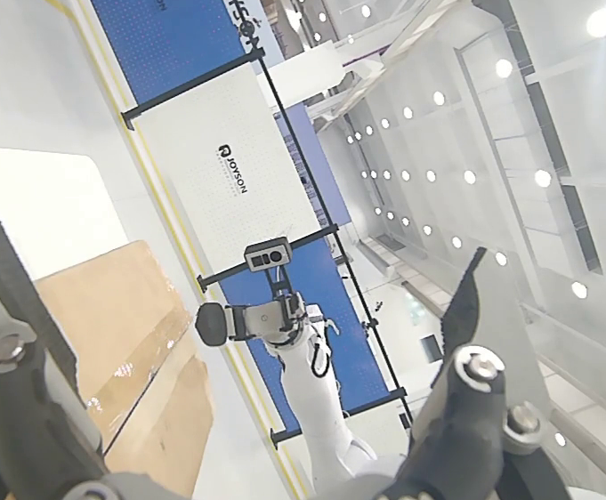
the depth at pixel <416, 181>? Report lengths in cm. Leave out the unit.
731.5
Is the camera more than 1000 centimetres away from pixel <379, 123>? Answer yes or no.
no
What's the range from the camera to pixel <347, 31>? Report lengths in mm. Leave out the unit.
6623
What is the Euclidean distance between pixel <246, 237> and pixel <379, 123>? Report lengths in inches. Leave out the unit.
183.4
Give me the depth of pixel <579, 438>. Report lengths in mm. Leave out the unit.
5541
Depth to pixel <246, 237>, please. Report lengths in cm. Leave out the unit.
321.4
